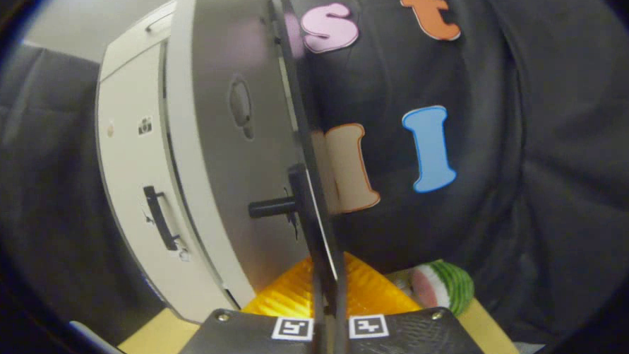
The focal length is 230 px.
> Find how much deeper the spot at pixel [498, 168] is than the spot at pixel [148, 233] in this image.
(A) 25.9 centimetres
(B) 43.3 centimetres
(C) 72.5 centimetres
A
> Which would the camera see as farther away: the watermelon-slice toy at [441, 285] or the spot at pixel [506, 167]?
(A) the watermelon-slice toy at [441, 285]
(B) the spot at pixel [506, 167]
B
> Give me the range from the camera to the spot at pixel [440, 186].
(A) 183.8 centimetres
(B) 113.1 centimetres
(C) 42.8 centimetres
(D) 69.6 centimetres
D
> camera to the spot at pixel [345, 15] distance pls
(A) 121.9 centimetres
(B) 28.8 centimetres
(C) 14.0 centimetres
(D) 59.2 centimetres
D
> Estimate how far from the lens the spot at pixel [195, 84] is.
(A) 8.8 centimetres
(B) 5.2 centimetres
A
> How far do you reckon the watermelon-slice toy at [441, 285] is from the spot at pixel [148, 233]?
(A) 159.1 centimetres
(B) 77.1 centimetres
B
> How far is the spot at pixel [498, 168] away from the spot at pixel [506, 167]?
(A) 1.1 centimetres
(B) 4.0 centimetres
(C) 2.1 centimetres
B
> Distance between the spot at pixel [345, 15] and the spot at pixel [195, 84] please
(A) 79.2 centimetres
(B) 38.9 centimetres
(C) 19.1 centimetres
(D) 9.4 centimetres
A
